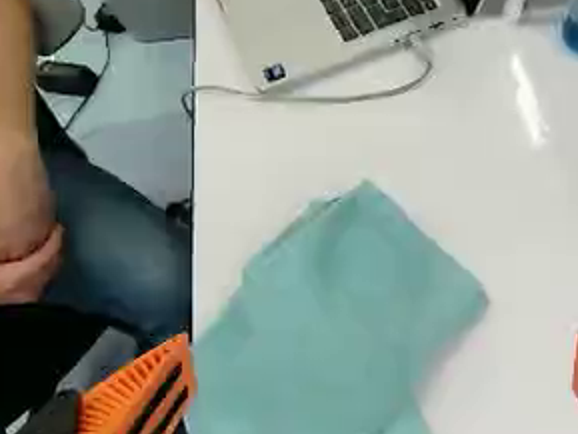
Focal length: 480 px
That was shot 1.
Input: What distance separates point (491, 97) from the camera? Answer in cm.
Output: 42
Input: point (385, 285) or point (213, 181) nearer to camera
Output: point (385, 285)
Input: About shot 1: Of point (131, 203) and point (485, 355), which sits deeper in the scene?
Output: point (131, 203)
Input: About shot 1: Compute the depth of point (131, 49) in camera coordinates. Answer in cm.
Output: 176
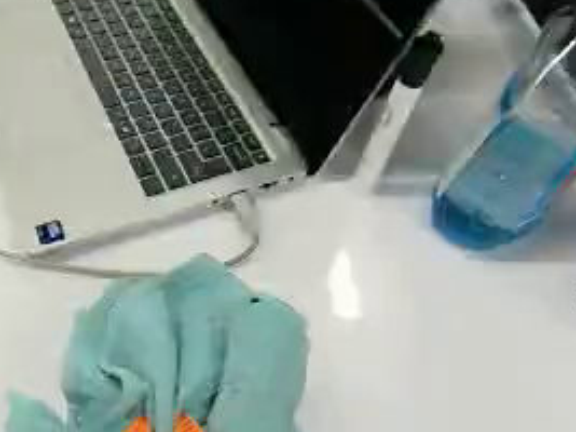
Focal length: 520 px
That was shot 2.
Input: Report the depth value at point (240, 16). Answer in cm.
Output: 50
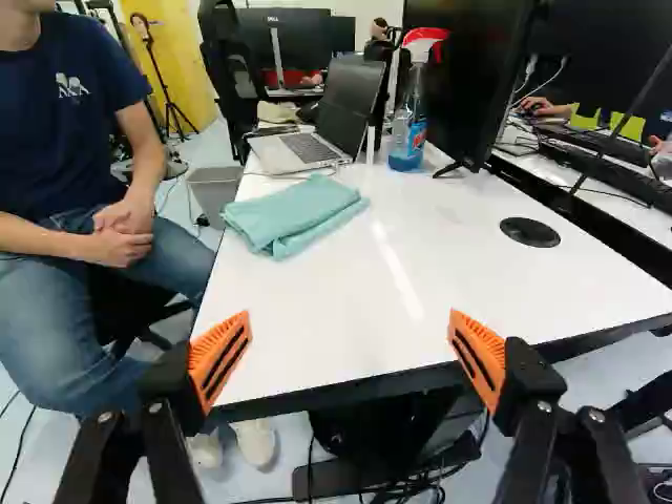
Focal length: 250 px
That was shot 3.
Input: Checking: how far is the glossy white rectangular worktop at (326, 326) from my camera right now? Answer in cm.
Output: 28
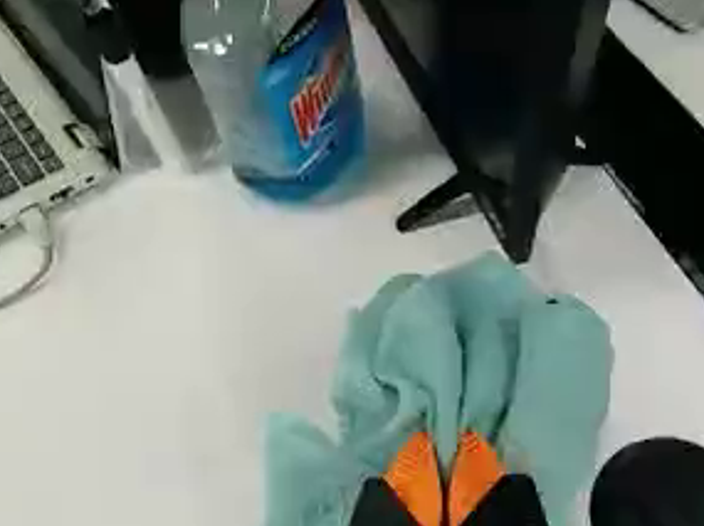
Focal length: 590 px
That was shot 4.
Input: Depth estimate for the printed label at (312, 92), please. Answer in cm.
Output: 38
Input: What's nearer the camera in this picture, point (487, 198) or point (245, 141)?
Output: point (487, 198)
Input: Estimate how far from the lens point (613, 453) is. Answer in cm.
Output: 30
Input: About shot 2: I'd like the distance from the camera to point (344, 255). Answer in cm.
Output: 40
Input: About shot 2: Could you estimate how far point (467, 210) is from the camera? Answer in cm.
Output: 40
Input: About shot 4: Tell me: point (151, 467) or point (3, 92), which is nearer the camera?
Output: point (151, 467)
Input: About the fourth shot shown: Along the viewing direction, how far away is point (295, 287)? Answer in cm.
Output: 40
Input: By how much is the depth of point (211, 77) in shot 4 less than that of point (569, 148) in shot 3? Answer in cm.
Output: 31
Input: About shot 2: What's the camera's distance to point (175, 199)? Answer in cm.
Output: 39
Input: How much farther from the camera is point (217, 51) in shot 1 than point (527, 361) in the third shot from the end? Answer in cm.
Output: 14
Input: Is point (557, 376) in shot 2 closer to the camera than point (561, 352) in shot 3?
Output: No
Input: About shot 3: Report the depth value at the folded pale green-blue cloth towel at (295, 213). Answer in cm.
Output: 42
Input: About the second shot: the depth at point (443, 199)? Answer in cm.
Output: 41
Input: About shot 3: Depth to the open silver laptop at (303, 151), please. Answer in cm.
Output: 70
